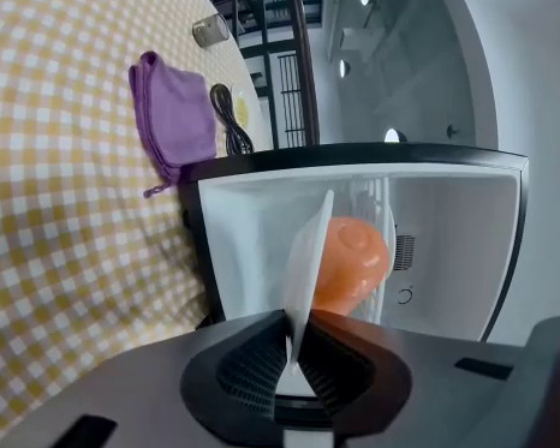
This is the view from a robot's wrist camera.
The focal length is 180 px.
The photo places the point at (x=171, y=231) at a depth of 19.0 centimeters.
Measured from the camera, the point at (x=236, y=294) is 23.3 centimeters away.
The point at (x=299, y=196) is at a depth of 35.6 centimeters.
